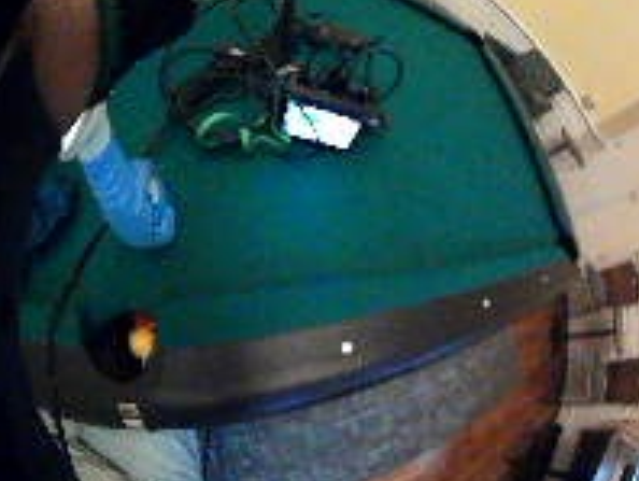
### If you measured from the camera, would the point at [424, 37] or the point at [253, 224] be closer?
point at [253, 224]

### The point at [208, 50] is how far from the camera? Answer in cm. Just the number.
42.0

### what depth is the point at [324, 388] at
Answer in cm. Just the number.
30.1

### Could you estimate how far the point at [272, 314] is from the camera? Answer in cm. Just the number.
29.6

